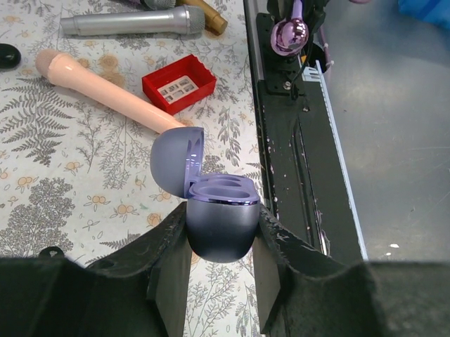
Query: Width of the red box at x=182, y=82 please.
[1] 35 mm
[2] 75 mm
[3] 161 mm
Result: [2] 75 mm
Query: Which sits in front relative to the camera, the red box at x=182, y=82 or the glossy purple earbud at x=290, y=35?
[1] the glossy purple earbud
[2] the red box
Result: [1] the glossy purple earbud
